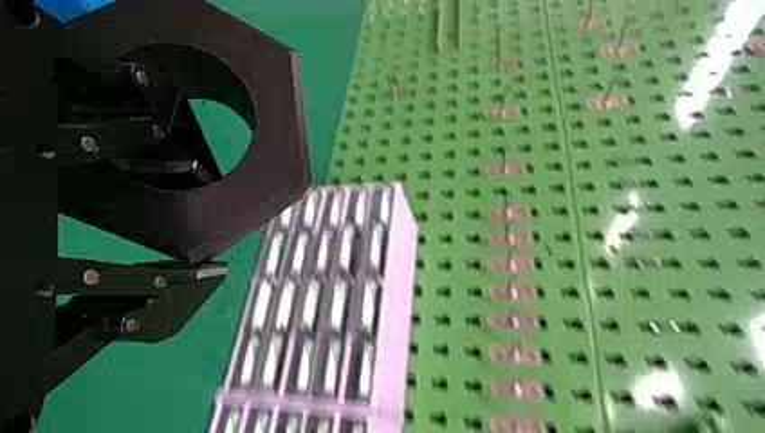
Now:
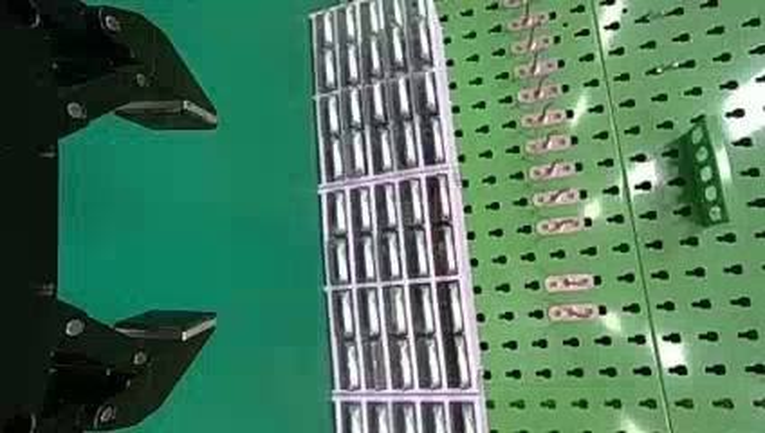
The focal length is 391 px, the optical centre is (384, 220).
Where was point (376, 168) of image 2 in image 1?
[288, 386]
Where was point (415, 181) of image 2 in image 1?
[327, 421]
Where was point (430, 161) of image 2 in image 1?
[352, 394]
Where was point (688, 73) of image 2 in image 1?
[690, 338]
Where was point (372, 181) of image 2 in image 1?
[278, 403]
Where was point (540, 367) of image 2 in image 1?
out of view
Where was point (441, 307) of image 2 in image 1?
out of view
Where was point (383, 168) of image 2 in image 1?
[296, 389]
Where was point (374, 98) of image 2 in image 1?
[308, 300]
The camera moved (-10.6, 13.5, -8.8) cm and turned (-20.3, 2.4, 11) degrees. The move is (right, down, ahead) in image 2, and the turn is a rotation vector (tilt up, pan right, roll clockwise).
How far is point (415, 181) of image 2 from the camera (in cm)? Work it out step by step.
In image 1: (327, 421)
Lens distortion: small
Without the rotation = (327, 421) rotated by (20.3, -2.4, -11) degrees = (340, 276)
Disparity in y = 276 - 181 = 95 px
Pixels from centre = 276 - 220 = 56 px
Depth = (focal length · move down - pixels from centre · move ahead) / disparity = (391 · 13.5 - 56 · (-8.8)) / 95 = (5278.5 - (-492.8)) / 95 = 5771.3 / 95 = 60.8 cm
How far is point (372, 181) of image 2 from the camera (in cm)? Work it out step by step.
In image 1: (278, 403)
Lens distortion: small
Without the rotation = (278, 403) rotated by (20.3, -2.4, -11) degrees = (293, 271)
Disparity in y = 271 - 181 = 90 px
Pixels from centre = 271 - 220 = 51 px
Depth = (focal length · move down - pixels from centre · move ahead) / disparity = (391 · 13.5 - 51 · (-8.8)) / 90 = (5278.5 - (-448.8)) / 90 = 5727.3 / 90 = 63.6 cm
